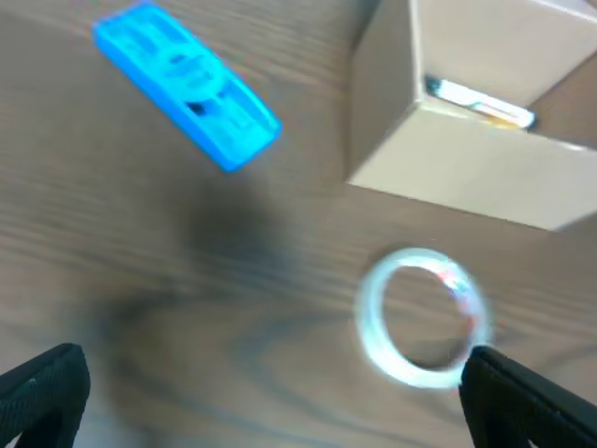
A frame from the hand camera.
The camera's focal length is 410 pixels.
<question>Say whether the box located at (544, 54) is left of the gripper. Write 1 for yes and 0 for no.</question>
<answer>0</answer>
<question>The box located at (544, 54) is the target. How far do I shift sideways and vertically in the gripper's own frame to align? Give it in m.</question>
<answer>0.231 m to the right and 0.053 m up</answer>
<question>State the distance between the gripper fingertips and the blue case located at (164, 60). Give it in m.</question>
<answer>About 0.247 m</answer>
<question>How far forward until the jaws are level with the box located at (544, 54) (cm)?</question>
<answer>About 29.7 cm</answer>
